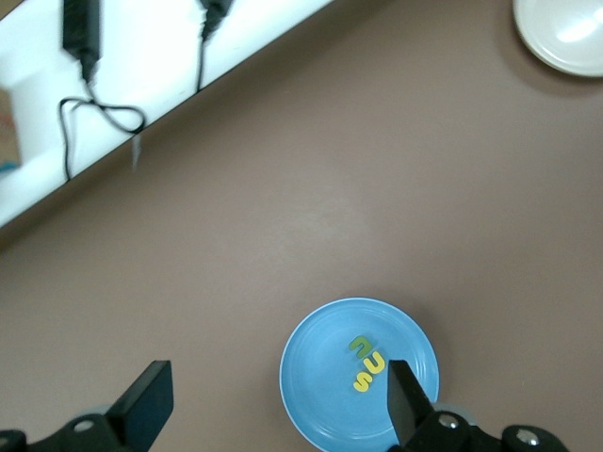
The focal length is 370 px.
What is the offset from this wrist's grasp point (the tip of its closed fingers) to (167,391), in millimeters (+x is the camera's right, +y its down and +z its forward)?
(-45, 2, -19)

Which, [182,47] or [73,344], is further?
[182,47]

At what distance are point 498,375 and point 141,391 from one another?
1.567ft

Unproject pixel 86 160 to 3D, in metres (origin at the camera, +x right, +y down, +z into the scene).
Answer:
(-0.328, -0.104, 0.544)

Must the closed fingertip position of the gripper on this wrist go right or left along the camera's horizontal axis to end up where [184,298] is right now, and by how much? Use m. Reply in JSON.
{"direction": "left", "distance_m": 0.158}

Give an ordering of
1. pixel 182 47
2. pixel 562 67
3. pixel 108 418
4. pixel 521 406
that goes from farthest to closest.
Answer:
pixel 182 47, pixel 562 67, pixel 521 406, pixel 108 418

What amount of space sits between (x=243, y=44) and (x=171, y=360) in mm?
470

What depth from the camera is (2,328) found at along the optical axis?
52.2 centimetres

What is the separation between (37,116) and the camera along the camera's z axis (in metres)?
0.558

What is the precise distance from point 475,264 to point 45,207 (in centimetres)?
62.2

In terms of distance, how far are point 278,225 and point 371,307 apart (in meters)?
0.168

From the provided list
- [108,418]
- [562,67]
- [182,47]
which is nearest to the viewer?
[108,418]

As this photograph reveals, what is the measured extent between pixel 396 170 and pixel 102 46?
49.2 cm

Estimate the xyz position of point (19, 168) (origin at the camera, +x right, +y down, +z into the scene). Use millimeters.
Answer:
(-434, -94, 550)

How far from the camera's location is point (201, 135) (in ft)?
1.762

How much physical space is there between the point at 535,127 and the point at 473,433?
20.71 inches

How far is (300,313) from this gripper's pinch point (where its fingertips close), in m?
0.334

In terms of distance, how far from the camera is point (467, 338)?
474mm

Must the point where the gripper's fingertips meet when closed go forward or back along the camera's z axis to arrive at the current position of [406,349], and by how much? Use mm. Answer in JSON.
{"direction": "forward", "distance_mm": 304}

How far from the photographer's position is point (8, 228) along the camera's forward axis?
0.541 metres

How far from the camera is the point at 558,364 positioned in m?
0.462

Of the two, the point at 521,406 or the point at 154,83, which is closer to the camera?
the point at 521,406

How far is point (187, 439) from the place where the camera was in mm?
484

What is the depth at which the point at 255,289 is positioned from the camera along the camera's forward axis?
0.503 meters

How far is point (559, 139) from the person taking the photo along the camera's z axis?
498 mm

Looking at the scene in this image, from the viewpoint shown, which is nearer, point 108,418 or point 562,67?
point 108,418

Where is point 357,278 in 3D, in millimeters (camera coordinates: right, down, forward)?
(72, 65, 495)
